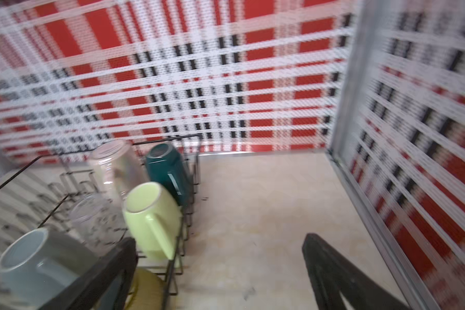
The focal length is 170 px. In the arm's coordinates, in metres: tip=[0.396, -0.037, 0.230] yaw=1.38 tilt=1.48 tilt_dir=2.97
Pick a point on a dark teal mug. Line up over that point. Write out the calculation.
Dark teal mug: pixel (166, 167)
Spot straight below the gripper: below the picture
Gap right in the picture: about -0.111 m
Gap up in the picture: about 0.206 m
Picture right, in the arm's axes = (cos(yaw), sin(yaw)) = (cos(1.38), sin(1.38)) = (0.190, 0.982)
Picture up, in the arm's axes = (-sin(yaw), cos(yaw)) = (-0.982, 0.190)
Move = gap right * picture right + gap up * picture up = -0.111 * (0.190, 0.982) + 0.206 * (-0.982, 0.190) = (-0.223, -0.070) m
Target = tip + move = (0.396, -0.037) + (-0.223, -0.070) = (0.173, -0.107) m
Distance to move = sqrt((-0.223)^2 + (-0.070)^2) = 0.234 m
Lined up already (within 0.02 m)? 0.234 >= 0.02, so no
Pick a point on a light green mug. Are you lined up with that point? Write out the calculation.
Light green mug: pixel (150, 209)
Spot straight below the gripper: below the picture
Gap right in the picture: about -0.110 m
Gap up in the picture: about 0.114 m
Picture right, in the arm's axes = (cos(yaw), sin(yaw)) = (cos(1.38), sin(1.38)) = (0.190, 0.982)
Picture up, in the arm's axes = (-sin(yaw), cos(yaw)) = (-0.982, 0.190)
Move = gap right * picture right + gap up * picture up = -0.110 * (0.190, 0.982) + 0.114 * (-0.982, 0.190) = (-0.133, -0.086) m
Target = tip + move = (0.396, -0.037) + (-0.133, -0.086) = (0.263, -0.123) m
Distance to move = sqrt((-0.133)^2 + (-0.086)^2) = 0.158 m
Lined up (within 0.02 m)? 0.158 >= 0.02, so no
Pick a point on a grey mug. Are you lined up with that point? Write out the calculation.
Grey mug: pixel (42, 263)
Spot straight below the gripper: below the picture
Gap right in the picture: about -0.240 m
Gap up in the picture: about 0.064 m
Picture right, in the arm's axes = (cos(yaw), sin(yaw)) = (cos(1.38), sin(1.38)) = (0.190, 0.982)
Picture up, in the arm's axes = (-sin(yaw), cos(yaw)) = (-0.982, 0.190)
Move = gap right * picture right + gap up * picture up = -0.240 * (0.190, 0.982) + 0.064 * (-0.982, 0.190) = (-0.108, -0.224) m
Target = tip + move = (0.396, -0.037) + (-0.108, -0.224) = (0.288, -0.261) m
Distance to move = sqrt((-0.108)^2 + (-0.224)^2) = 0.249 m
Lined up (within 0.02 m)? 0.249 >= 0.02, so no
